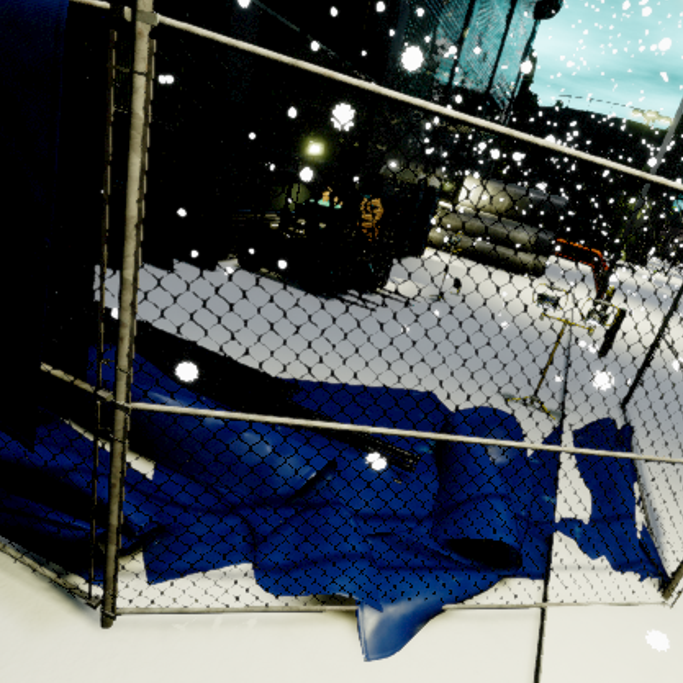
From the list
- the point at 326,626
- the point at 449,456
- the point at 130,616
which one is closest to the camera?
the point at 130,616

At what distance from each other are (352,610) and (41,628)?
1879mm

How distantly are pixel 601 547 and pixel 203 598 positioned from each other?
3660mm

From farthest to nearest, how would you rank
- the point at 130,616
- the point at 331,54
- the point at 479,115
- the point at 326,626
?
1. the point at 479,115
2. the point at 331,54
3. the point at 326,626
4. the point at 130,616

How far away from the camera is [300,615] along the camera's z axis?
3.41 metres

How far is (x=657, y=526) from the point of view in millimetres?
5098

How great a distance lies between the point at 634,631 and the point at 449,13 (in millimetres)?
23384

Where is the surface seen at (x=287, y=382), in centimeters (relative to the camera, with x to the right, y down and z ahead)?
(-67, 56, 660)

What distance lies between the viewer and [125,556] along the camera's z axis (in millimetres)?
3588

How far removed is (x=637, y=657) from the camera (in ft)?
11.4

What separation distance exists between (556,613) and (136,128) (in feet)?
13.4

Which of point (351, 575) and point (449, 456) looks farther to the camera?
point (449, 456)

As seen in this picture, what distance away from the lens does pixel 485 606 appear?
3.64 m

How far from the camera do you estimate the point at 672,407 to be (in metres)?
9.66

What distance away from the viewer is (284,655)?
3.08 metres

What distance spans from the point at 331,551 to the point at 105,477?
1.71 meters

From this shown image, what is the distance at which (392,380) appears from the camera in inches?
315

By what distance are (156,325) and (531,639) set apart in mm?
6439

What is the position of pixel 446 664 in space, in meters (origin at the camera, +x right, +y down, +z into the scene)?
(0.71, 2.18, 3.27)

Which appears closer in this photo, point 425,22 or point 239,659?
point 239,659

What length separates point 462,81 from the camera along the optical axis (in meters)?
26.4

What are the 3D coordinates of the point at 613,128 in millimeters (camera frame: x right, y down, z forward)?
(26019, -19852, 51721)

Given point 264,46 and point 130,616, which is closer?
point 130,616
